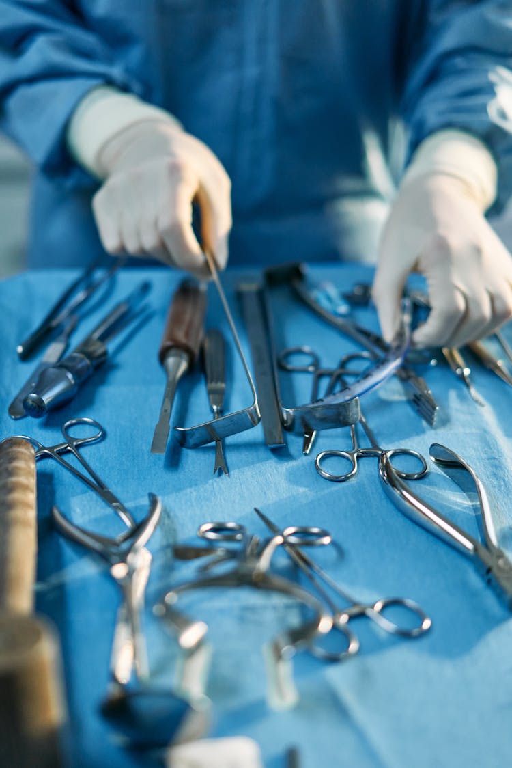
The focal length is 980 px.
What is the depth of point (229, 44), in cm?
92.9
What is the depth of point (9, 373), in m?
0.776
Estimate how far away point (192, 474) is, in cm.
68.2
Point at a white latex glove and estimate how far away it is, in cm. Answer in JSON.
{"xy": [150, 182], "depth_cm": 82.6}
